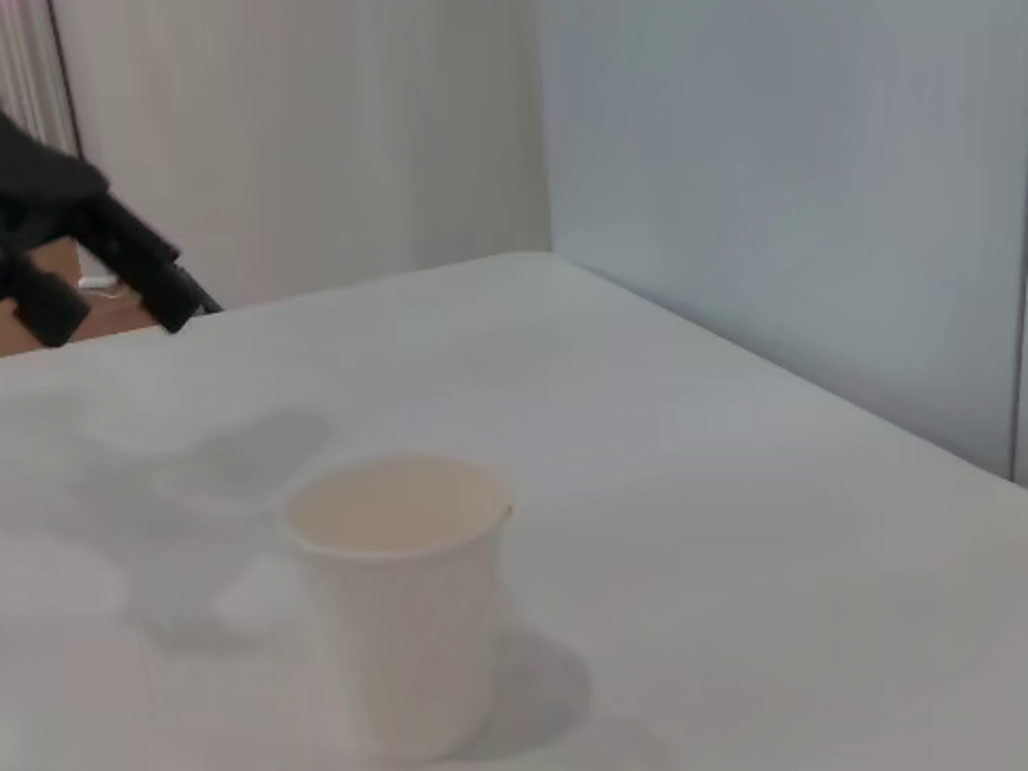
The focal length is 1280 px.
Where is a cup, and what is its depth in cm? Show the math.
Position in the image: (396, 597)
Edge pixels: (327, 633), (500, 575)
Size in the image = sqrt((500 - 327)**2 + (633 - 575)**2) = 182 px
True size ~ 5.6 cm
Depth = focal length * true size / size in the image = 1280 * 5.6 / 182 = 39.4 cm
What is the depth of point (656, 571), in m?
0.527
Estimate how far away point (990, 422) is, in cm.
59.9
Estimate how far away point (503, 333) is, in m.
0.785
